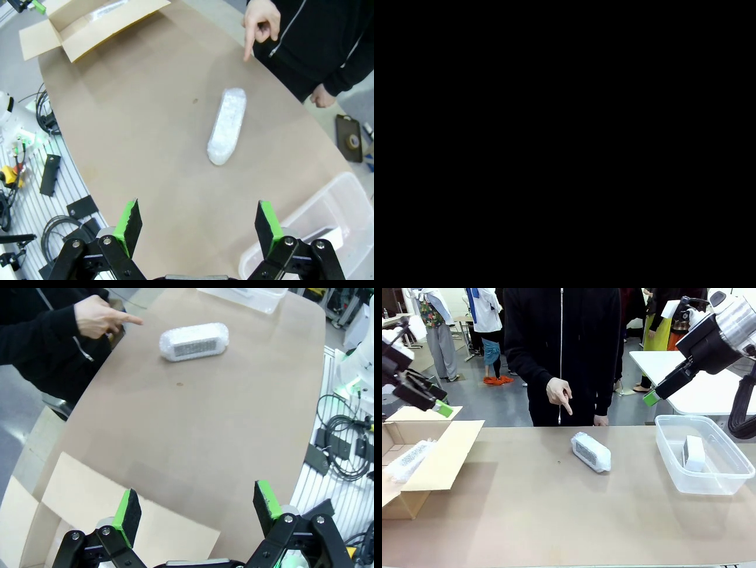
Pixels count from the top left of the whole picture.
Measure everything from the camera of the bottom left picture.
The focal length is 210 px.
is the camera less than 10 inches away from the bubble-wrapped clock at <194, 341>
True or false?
False.

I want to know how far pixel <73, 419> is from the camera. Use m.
~0.516 meters.

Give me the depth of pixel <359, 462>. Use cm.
~56.8 centimeters.

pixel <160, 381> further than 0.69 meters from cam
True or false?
False.

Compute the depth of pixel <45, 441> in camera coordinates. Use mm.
~1459 millimeters.

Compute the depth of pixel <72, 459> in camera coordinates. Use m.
~0.372 meters.

